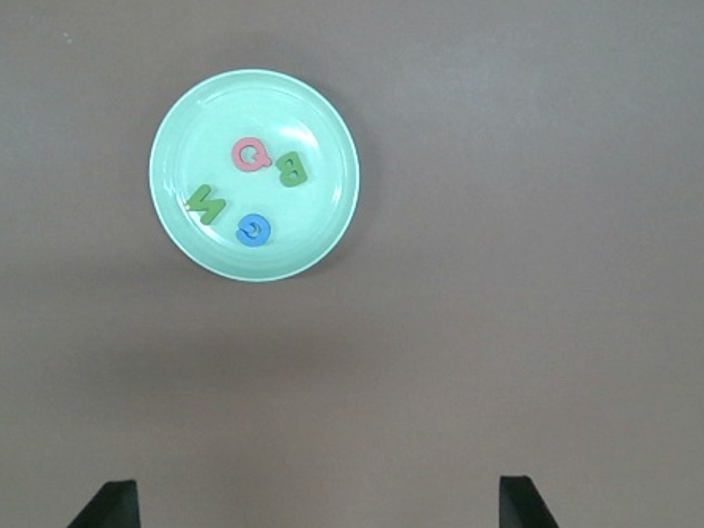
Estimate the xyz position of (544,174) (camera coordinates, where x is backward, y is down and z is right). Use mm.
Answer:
(-591, -88, 187)

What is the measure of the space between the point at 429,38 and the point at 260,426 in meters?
0.425

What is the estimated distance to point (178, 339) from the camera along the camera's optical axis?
630 millimetres

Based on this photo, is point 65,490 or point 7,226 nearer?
point 7,226

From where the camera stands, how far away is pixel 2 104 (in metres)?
0.595

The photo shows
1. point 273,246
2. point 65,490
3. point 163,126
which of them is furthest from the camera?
point 65,490

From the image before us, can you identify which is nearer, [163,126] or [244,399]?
[163,126]

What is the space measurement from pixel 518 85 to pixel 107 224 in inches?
16.76

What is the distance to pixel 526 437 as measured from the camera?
63.8 cm

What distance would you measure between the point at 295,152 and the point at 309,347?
198mm

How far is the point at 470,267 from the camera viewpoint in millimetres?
609

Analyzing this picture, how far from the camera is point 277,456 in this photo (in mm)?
649

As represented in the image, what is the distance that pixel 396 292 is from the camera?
0.615 m

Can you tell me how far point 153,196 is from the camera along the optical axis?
576 millimetres

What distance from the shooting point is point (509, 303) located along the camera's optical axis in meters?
0.614

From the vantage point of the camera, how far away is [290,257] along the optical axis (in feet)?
1.968

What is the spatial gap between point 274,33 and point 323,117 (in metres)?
0.092

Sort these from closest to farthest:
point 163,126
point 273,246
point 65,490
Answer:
1. point 163,126
2. point 273,246
3. point 65,490

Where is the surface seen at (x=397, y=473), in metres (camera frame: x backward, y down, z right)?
(-0.648, 0.223, 0.049)

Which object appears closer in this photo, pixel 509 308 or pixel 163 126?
pixel 163 126

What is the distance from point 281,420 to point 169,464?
5.21 inches

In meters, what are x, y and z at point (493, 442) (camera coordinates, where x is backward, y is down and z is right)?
(-0.639, 0.188, 0.149)

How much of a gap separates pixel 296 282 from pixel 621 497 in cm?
41.6
